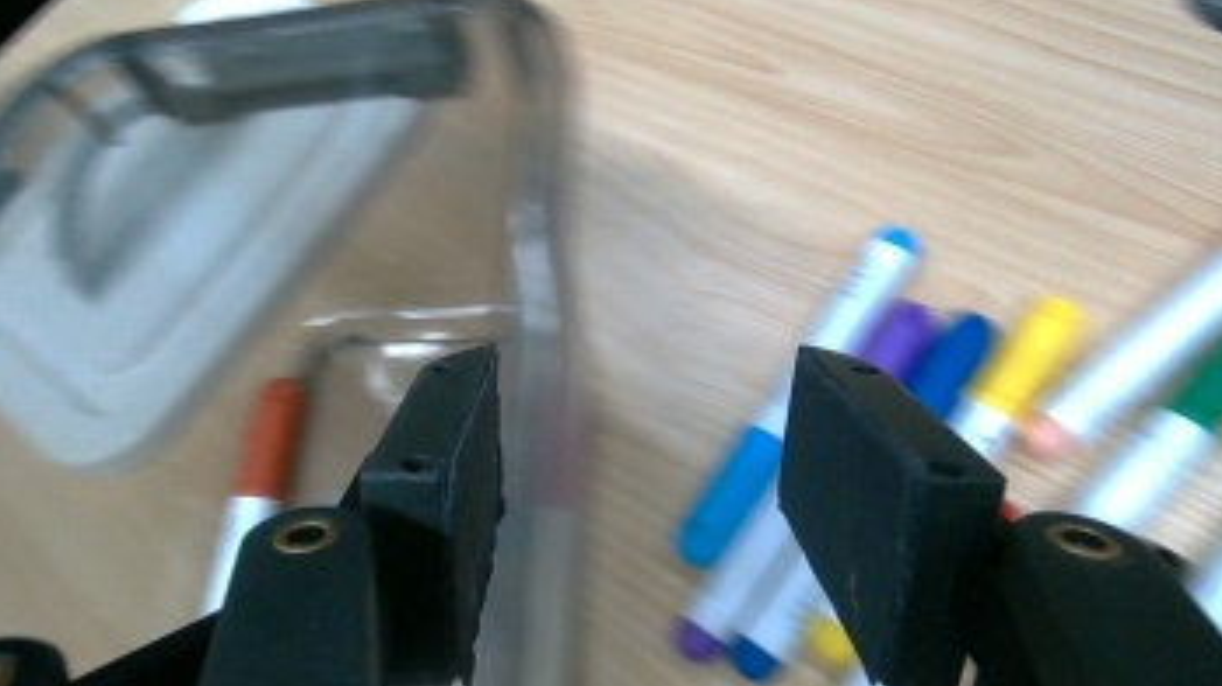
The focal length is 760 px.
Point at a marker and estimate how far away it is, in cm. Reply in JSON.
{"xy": [1181, 327], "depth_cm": 22.7}
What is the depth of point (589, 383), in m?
0.278
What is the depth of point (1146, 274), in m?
0.249
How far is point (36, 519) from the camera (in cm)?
30.6
